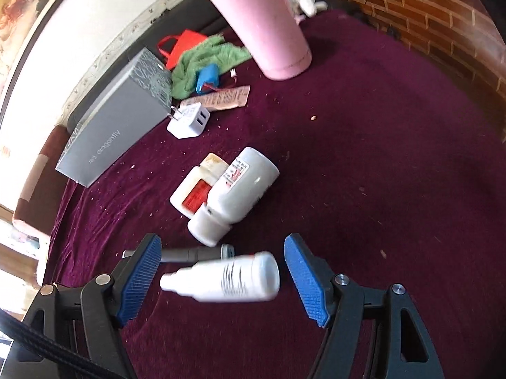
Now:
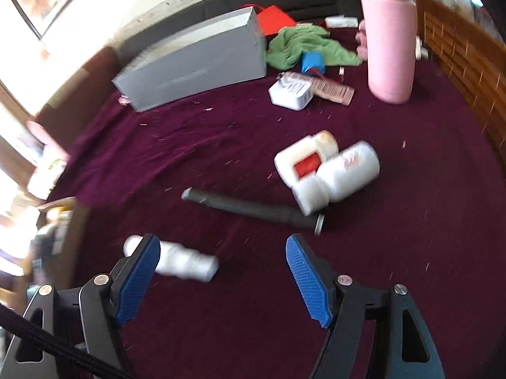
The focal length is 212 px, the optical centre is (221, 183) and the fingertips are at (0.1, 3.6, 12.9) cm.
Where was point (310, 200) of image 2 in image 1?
[206, 234]
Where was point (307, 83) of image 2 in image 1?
[197, 105]
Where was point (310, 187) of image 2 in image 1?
[201, 221]
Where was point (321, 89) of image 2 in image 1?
[216, 103]
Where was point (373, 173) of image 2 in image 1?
[268, 175]
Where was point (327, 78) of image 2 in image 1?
[221, 87]
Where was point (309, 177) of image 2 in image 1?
[200, 210]
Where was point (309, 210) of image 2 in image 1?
[211, 242]
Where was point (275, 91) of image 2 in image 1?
[172, 127]
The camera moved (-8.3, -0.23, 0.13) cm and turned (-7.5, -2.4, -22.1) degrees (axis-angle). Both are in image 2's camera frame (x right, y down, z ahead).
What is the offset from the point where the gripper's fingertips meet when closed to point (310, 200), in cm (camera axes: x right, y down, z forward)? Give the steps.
Same point in image 1: (206, 234)
Lens distortion: small
Without the rotation = (206, 234) rotated by (7.5, 2.4, 22.1) degrees = (202, 198)
Shift in x = 202 - 310 = -108 px
Pixels from centre = 202 - 221 = -19 px
Depth = (focal length × move right - pixels from centre × move ahead) / shift = (212 × (-8.3) - (-19) × 0.13) / (-108) = (-1759.6 - (-2.47)) / (-108) = -1757.13 / (-108) = 16.3 cm
Right of the camera ≈ 7.3 cm
Down from the camera ≈ 1.4 cm
From the fingertips = (right, down, depth) - fingertips = (7.3, 1.4, 16.3) - (0.1, 3.6, 12.9) = (7.2, -2.2, 3.4) cm
Between the fingers? no
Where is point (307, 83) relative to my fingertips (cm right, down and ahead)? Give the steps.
Same point in image 1: (197, 105)
Lens distortion: too large to triangulate
Depth ≈ 22.8 cm
Right of the camera ≈ 10.6 cm
Down from the camera ≈ -12.4 cm
From the fingertips = (right, down, depth) - fingertips = (10.6, -12.4, 22.8) - (0.1, 3.6, 12.9) = (10.5, -16.0, 9.9) cm
Between the fingers? no
